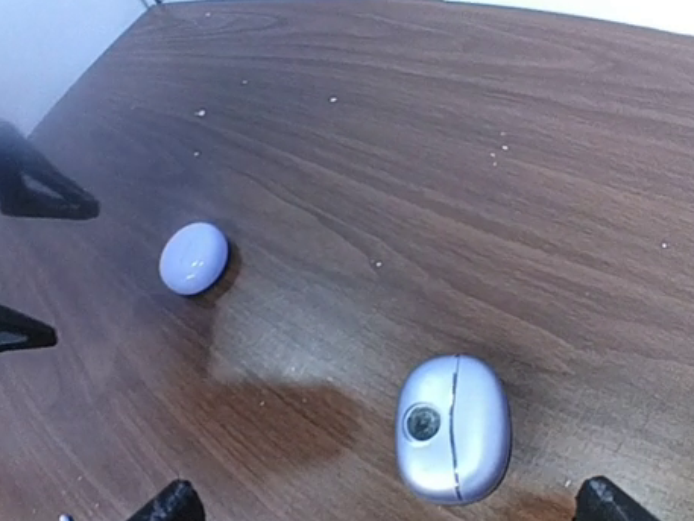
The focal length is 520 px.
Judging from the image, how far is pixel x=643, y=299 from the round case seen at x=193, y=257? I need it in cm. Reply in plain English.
From pixel x=643, y=299 to the round case seen at x=193, y=257 it is 25.3 cm.
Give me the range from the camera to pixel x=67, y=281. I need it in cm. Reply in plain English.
From the viewpoint of this photo, pixel x=67, y=281 is 39.1 cm away.
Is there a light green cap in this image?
no
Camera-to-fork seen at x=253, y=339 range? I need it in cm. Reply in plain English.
I don't see the fork anywhere in the frame.
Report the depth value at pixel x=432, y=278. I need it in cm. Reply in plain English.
The distance between the camera and pixel x=432, y=278 comes out to 26.2 cm.
